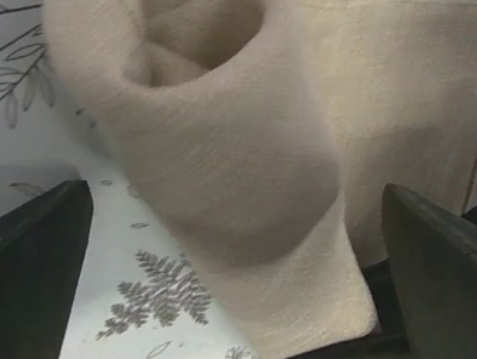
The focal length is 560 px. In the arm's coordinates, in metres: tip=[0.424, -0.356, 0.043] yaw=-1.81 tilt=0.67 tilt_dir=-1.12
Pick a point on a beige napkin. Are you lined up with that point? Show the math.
Beige napkin: at (264, 76)
Going straight down, the gripper lands at: (233, 196)
Error right in the image ≈ 0.001 m
Error up in the image ≈ 0.037 m
Image right, in the arm's axes = (cos(yaw), sin(yaw)) = (cos(-1.81), sin(-1.81)) = (-0.237, -0.972)
Image up, in the arm's axes = (-sin(yaw), cos(yaw)) = (0.972, -0.237)
Move = error right × image right + error up × image up = 0.001 × (-0.237, -0.972) + 0.037 × (0.972, -0.237) = (0.036, -0.010) m
New position = tip + move = (0.424, -0.356) + (0.036, -0.010) = (0.460, -0.366) m
Length of the move = √(0.036² + (-0.010)²) = 0.037 m
Lined up (within 0.02 m)? 0.037 ≥ 0.02, so no
